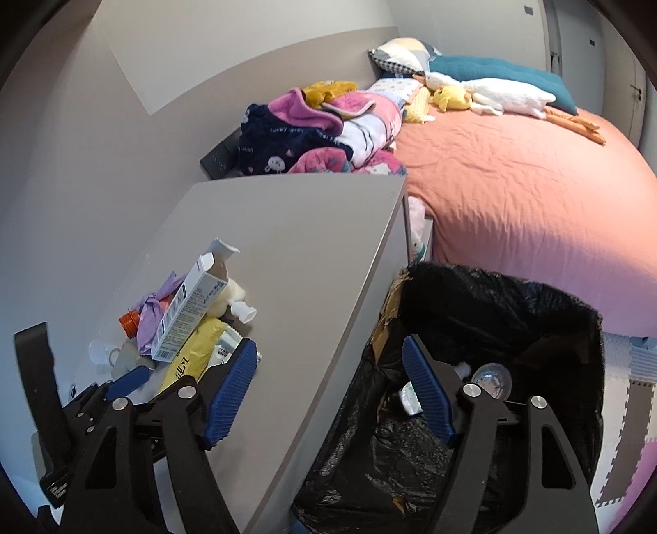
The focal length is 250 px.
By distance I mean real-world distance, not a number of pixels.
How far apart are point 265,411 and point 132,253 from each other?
0.48m

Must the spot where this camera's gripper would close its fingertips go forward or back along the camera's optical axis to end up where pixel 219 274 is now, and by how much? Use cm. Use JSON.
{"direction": "forward", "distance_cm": 8.5}

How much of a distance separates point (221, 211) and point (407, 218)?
1.019ft

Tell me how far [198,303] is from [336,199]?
21.3 cm

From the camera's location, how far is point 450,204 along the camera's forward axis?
25.52 inches

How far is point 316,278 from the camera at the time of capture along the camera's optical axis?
257 millimetres

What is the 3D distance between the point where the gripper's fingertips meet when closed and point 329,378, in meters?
0.10

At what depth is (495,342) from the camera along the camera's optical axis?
359 mm

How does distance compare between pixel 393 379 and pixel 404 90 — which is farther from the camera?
pixel 404 90

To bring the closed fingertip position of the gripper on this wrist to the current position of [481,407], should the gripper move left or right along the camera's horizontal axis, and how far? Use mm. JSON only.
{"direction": "right", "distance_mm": 50}

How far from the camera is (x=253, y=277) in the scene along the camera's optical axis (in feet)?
0.94

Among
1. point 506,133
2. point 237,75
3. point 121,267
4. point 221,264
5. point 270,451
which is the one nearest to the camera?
point 270,451

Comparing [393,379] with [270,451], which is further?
[393,379]

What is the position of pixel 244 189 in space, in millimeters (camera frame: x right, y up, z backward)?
(-155, 159, -423)

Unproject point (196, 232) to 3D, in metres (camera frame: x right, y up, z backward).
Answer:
(-0.232, 0.077, -0.393)

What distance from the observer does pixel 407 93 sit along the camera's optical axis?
1011 millimetres

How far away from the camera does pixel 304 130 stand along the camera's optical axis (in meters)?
0.49

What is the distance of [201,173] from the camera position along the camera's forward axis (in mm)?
545

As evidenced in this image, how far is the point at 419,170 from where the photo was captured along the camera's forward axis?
2.431ft

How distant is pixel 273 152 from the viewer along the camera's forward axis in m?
0.52

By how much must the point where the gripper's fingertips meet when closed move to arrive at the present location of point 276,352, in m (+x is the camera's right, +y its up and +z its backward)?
(-0.050, -0.034, -0.093)

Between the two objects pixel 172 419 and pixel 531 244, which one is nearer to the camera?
pixel 172 419

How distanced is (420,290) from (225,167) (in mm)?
574

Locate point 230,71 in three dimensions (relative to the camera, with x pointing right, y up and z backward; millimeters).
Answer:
(-278, 579, -494)

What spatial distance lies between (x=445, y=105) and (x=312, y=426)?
54.56 inches

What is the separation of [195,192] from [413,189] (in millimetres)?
600

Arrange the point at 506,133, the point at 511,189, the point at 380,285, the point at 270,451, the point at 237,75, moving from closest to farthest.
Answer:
the point at 270,451, the point at 380,285, the point at 237,75, the point at 511,189, the point at 506,133
